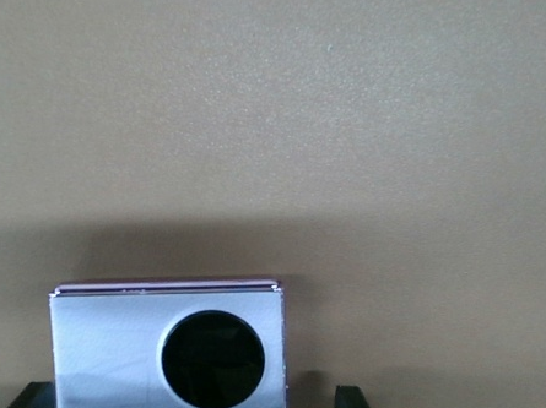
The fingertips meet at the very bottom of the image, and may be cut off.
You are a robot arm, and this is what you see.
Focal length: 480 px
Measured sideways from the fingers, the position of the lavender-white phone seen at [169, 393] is 0.7 centimetres left.
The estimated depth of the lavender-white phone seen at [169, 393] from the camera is 14.6 centimetres.
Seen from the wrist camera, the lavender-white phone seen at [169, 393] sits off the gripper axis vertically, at 0.9 centimetres up.
